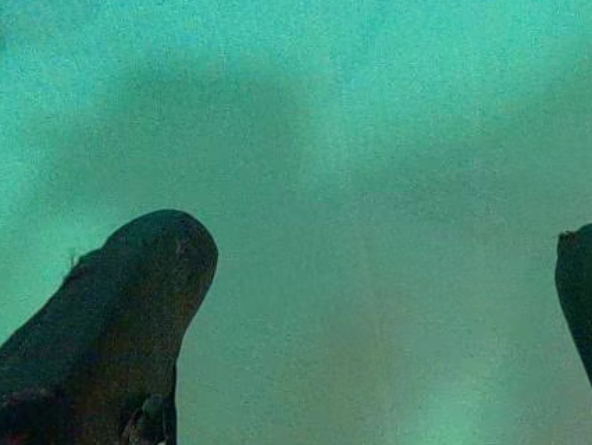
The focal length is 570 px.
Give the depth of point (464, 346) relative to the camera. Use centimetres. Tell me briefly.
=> The camera is separated from point (464, 346) by 21.3 centimetres.
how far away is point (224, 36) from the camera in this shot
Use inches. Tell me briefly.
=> Measured from the camera, point (224, 36) is 6.0 inches away.
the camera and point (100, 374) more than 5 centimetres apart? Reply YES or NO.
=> YES
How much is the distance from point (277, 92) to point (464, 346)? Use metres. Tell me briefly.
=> Point (464, 346) lies at a distance from point (277, 92) of about 0.121 metres.
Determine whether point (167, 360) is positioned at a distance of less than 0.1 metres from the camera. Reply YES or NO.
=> YES
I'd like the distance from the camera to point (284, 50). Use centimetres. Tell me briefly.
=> Along the camera's viewing axis, point (284, 50) is 15.6 centimetres out.
